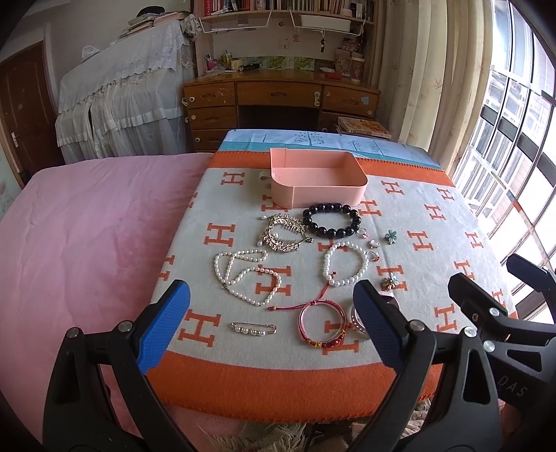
camera depth of pixel [126, 230] (millimetres): 507
pixel [339, 111] observed depth (millimetres): 1104
measured depth of pixel [185, 158] (millimetres): 748
